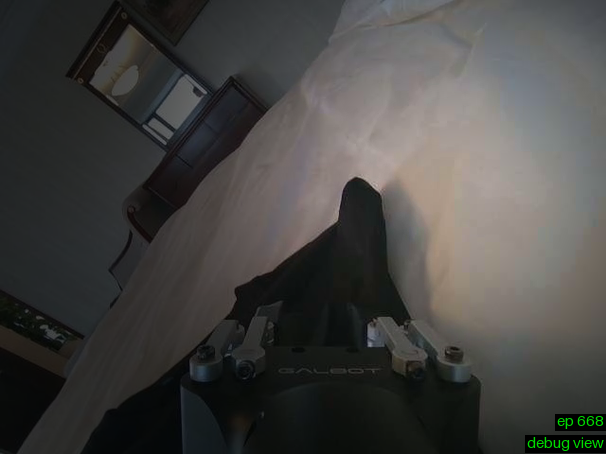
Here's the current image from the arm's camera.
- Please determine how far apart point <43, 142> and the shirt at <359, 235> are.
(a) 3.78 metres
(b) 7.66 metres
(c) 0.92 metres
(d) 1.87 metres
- a
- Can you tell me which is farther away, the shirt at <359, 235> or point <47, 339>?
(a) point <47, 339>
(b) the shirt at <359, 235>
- a
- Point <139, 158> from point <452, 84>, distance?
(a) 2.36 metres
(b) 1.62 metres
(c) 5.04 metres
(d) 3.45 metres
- d
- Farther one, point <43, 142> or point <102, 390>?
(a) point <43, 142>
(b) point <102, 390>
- a
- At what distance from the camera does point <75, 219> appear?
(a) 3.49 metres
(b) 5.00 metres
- a
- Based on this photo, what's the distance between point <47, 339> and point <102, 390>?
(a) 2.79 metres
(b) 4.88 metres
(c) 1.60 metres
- b
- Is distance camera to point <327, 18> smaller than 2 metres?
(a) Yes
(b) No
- b
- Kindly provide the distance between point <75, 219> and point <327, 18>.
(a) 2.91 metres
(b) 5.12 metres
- a
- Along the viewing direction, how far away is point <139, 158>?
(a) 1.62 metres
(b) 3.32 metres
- b
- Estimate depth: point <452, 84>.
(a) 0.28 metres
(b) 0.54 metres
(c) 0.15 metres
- a
